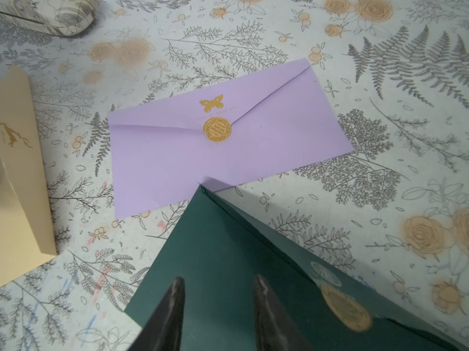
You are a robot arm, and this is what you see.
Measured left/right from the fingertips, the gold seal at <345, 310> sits 63 mm right.
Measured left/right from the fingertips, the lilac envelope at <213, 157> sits 6 mm left.
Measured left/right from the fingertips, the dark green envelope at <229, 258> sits 8 mm right.
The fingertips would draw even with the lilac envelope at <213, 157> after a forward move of 111 mm.
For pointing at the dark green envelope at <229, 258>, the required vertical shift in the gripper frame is down.
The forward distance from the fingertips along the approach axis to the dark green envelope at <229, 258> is 50 mm.
